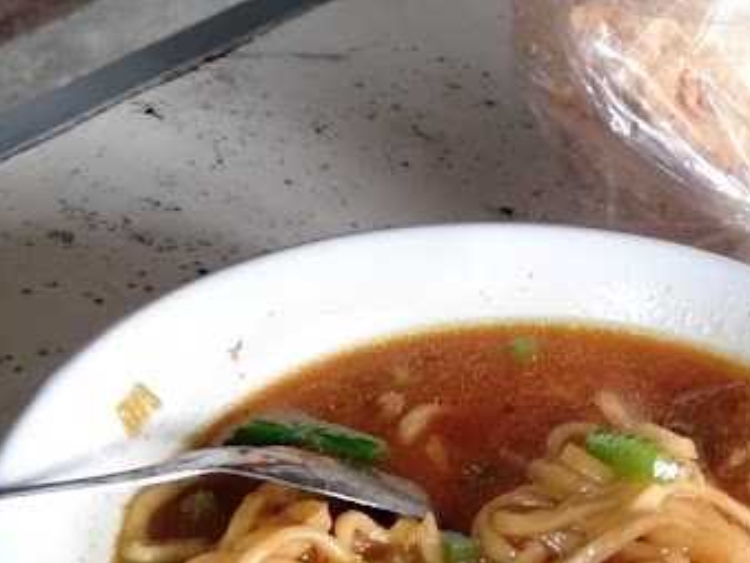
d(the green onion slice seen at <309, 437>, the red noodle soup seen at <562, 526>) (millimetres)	52
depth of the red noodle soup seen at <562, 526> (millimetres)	522
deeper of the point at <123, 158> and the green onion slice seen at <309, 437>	point at <123, 158>
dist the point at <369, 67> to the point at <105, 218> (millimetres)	94
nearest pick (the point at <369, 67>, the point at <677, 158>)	point at <677, 158>
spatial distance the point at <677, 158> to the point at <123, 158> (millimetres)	151
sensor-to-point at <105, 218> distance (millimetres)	654
